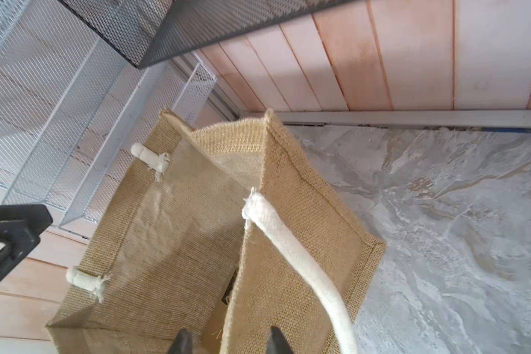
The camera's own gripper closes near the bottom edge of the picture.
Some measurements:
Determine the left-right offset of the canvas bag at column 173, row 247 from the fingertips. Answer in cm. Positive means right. -6.9
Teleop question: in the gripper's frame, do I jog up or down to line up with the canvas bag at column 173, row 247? down
